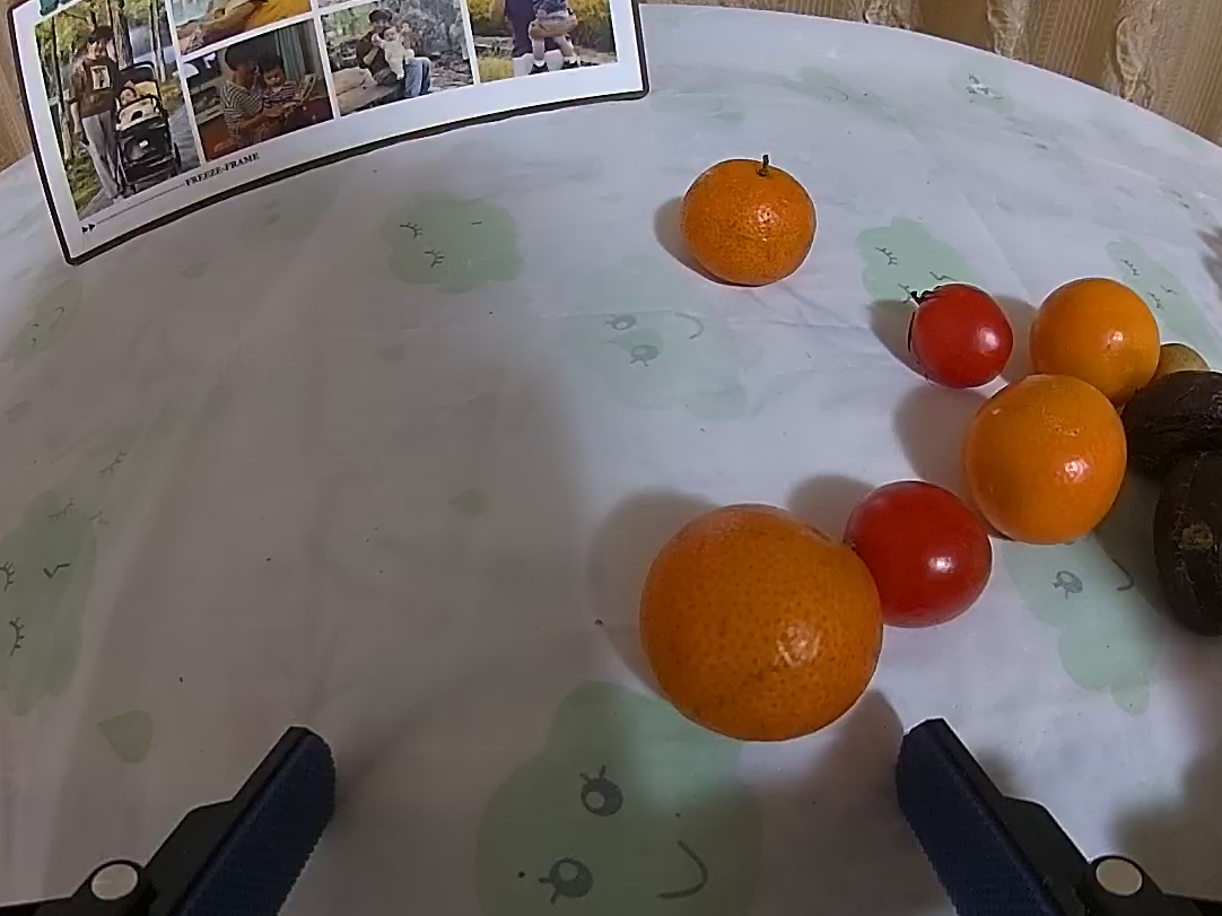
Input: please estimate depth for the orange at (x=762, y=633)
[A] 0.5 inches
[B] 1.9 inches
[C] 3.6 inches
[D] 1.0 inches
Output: [C]
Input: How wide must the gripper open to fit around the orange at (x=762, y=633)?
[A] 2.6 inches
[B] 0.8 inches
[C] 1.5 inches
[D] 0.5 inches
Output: [C]
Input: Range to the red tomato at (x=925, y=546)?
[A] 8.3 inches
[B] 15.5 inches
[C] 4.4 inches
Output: [C]
